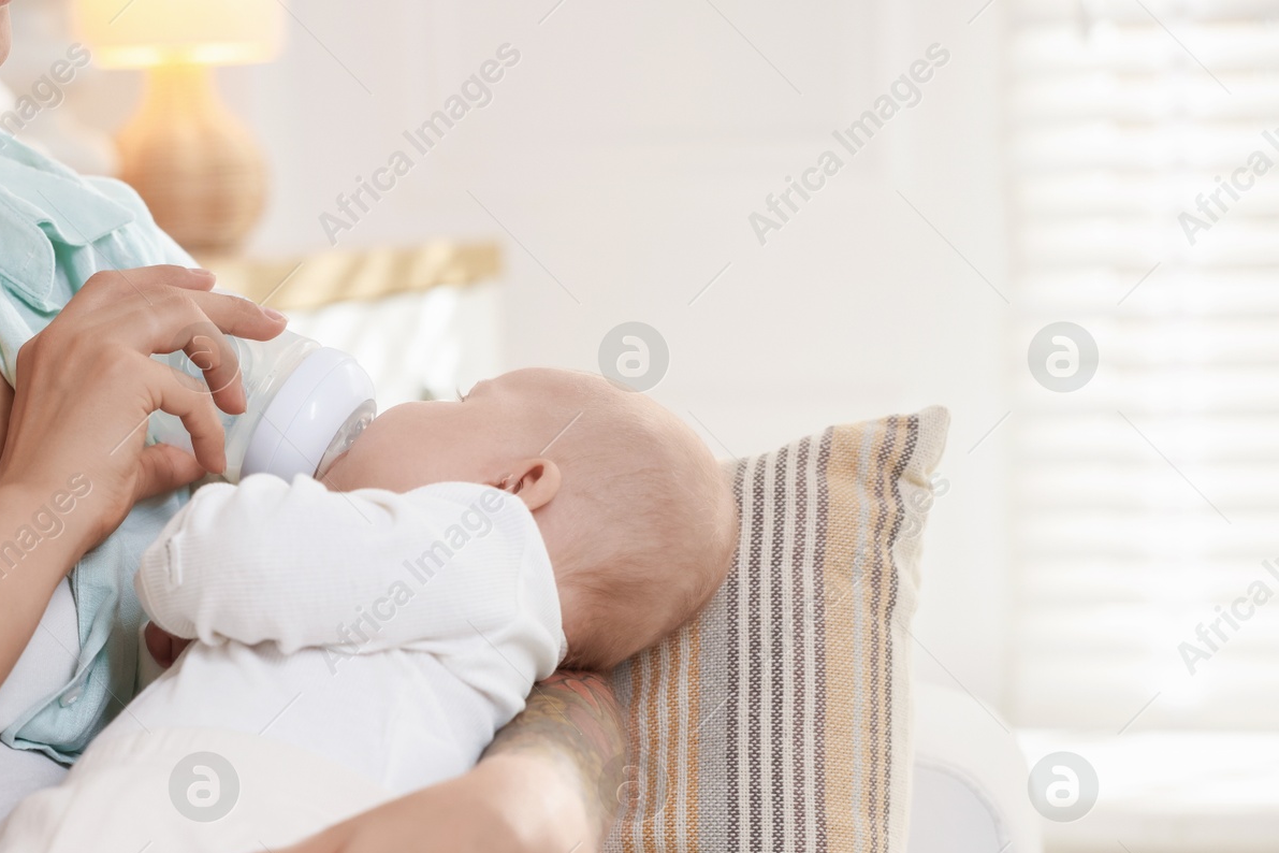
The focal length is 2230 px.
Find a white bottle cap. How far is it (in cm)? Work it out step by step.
Pixel: (307, 415)
Opposite edges: (259, 473), (351, 358)
Apparent span = √((351 - 259)² + (473 - 358)²) = 147 px
Actual span ≈ 5.8 cm
Distance = focal length · actual span / apparent span = 2230 · 5.8 / 147 = 88.0 cm
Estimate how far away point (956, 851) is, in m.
0.976
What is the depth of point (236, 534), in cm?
77.9
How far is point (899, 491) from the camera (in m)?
0.948
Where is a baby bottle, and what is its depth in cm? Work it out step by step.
Pixel: (282, 407)
Opposite edges: (147, 432), (371, 392)
Apparent span = √((371 - 147)² + (432 - 392)²) = 228 px
Actual span ≈ 9.0 cm
Distance = focal length · actual span / apparent span = 2230 · 9.0 / 228 = 88.0 cm
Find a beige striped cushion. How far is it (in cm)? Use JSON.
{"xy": [788, 678], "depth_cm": 91.5}
